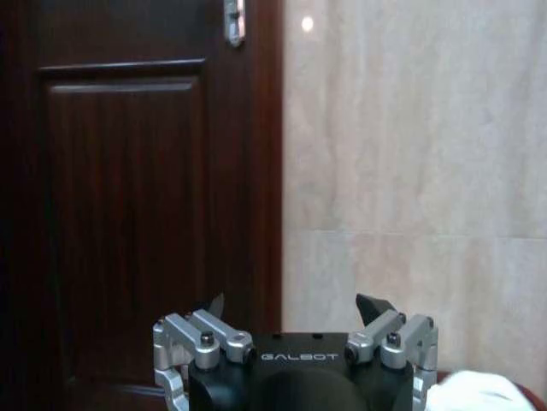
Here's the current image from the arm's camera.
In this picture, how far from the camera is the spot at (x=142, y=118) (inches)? 26.1 inches
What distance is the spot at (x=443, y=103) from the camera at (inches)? 19.1 inches
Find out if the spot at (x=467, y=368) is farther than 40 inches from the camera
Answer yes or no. no
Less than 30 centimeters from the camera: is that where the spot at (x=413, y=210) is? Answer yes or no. no
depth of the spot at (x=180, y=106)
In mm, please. 650 millimeters
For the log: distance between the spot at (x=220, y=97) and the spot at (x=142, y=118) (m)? 0.200 meters
